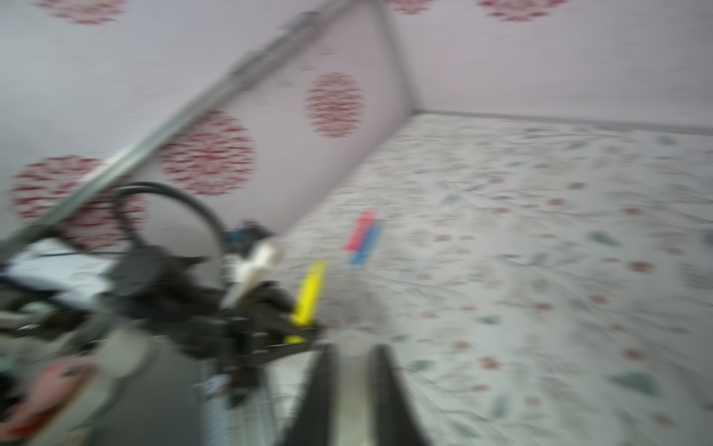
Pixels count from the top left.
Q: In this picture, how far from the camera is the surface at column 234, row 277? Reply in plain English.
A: It's roughly 292 mm from the lens.
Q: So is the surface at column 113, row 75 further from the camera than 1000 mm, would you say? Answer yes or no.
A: no
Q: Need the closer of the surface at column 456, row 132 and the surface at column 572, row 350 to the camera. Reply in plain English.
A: That's the surface at column 572, row 350.
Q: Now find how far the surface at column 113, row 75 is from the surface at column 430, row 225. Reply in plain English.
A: It comes to 707 mm.
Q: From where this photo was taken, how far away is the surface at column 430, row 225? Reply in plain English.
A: 482 mm or so.
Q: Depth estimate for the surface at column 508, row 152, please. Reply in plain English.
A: That's 506 mm.
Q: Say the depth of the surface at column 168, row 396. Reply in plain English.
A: About 535 mm.
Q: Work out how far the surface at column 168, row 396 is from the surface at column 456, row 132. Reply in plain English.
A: About 877 mm, straight-line.
